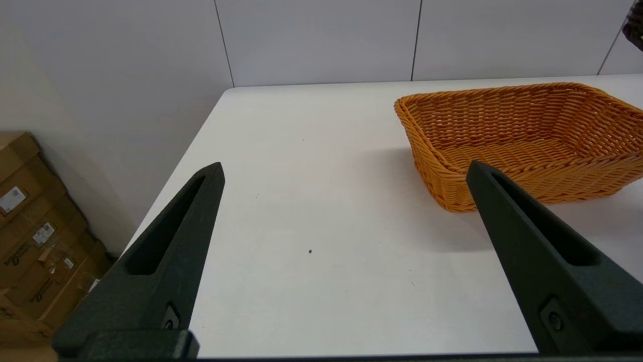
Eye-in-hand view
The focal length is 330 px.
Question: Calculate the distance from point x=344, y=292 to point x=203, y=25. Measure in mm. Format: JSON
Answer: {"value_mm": 587}

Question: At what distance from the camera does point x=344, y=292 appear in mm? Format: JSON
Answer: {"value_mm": 325}

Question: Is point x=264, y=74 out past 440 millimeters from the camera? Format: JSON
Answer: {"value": true}

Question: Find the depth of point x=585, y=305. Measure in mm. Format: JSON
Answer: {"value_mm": 69}

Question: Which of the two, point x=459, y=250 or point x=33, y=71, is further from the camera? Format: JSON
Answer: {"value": "point x=33, y=71"}

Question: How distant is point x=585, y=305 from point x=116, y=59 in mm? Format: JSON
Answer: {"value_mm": 848}

